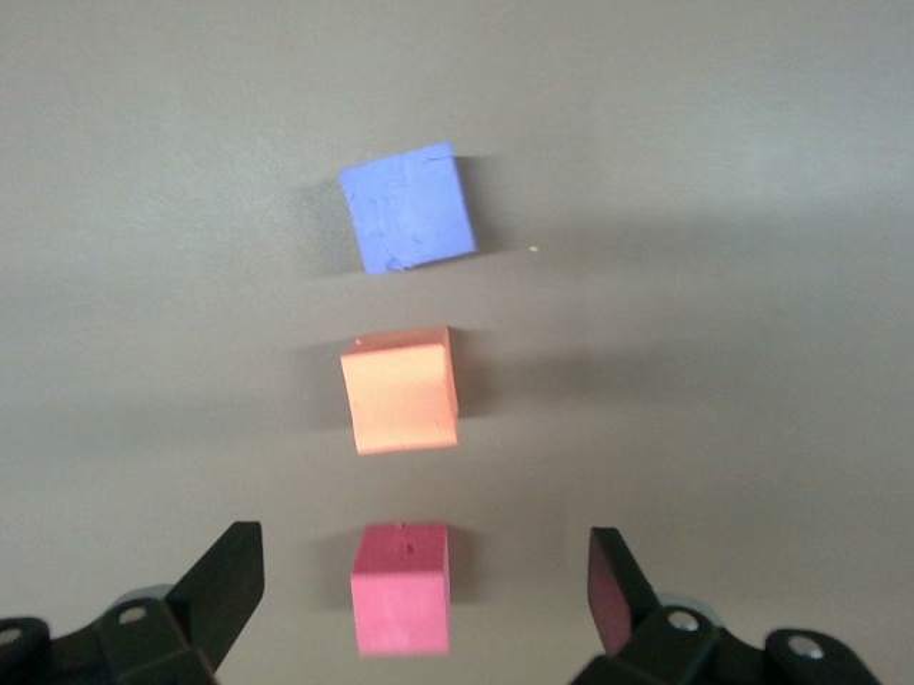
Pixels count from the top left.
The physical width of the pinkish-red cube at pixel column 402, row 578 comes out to 62mm.
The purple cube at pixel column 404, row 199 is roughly 61mm across.
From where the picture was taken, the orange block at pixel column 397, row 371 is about 314mm away.
